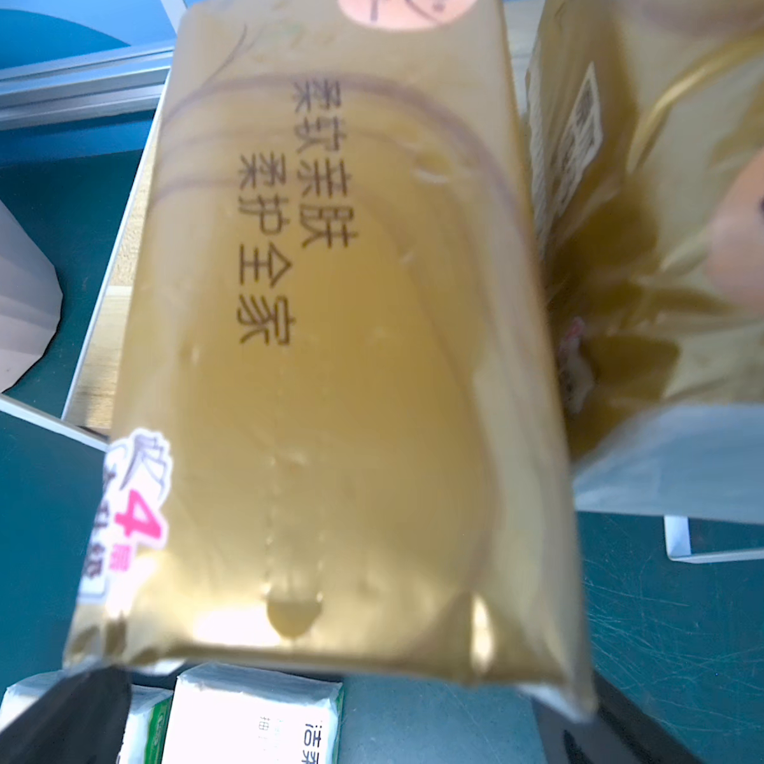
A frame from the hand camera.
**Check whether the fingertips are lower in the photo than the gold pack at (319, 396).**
yes

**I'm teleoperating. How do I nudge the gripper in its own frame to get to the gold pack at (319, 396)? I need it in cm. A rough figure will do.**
left: 0 centimeters / up: 6 centimeters / back: 0 centimeters

